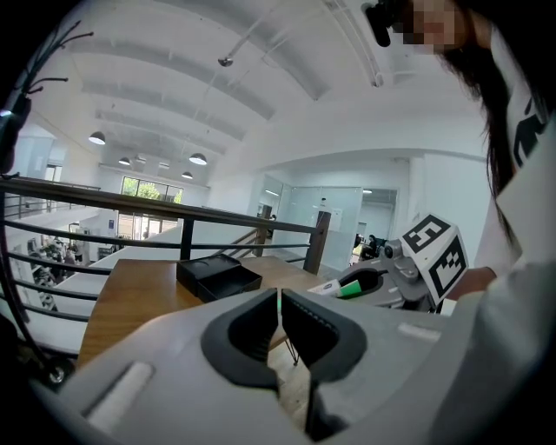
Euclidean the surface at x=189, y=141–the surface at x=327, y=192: 493 cm.
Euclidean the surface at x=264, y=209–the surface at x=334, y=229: 207 cm.
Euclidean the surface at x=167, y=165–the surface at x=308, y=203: 558 cm.
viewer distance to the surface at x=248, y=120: 303 cm.
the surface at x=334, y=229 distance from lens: 350 cm.
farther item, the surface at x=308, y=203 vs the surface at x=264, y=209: The surface at x=308, y=203.
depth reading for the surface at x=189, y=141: 358 cm.
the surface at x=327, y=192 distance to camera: 369 cm.
